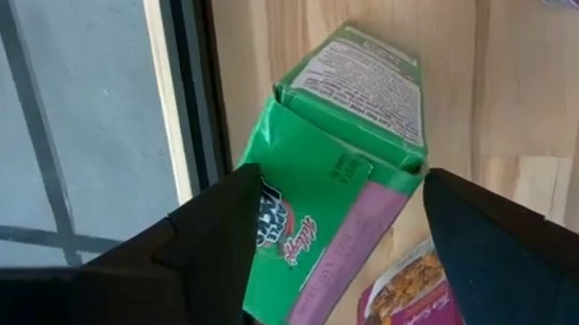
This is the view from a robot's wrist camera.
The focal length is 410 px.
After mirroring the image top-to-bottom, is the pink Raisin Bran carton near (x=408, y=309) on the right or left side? right
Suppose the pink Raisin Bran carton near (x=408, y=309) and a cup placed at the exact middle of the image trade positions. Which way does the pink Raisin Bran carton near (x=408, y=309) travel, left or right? left
